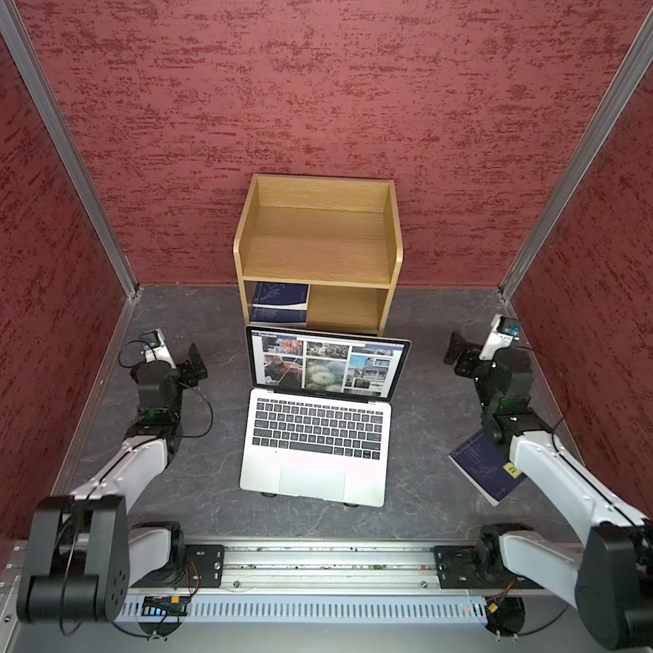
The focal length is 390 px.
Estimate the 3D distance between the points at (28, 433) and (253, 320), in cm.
51.9
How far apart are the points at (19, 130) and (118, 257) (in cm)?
42.2
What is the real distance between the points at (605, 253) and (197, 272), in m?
1.064
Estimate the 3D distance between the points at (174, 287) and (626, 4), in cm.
121.5
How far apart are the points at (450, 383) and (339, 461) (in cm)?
38.4
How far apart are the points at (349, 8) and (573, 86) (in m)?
0.501
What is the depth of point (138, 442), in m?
0.592
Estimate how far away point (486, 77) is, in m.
0.808
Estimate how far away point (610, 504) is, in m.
0.460
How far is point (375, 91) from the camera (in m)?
0.827
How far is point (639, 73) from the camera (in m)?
0.780
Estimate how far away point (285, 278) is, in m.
0.819
